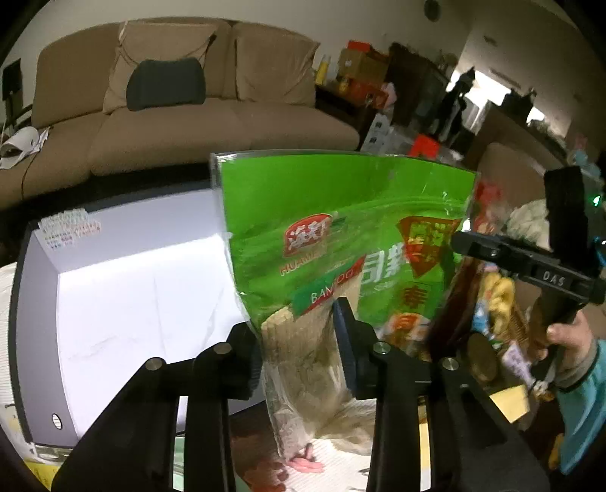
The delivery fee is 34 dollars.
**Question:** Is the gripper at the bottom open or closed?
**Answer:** The gripper is open.

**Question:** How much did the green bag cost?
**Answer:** Can't tell from the photo.

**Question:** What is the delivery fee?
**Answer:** 34 dollars.

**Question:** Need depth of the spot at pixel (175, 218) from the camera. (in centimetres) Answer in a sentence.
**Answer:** The depth is 31.0 centimeters.

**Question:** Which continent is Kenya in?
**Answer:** Africa.

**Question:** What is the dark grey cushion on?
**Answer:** The brown sofa.

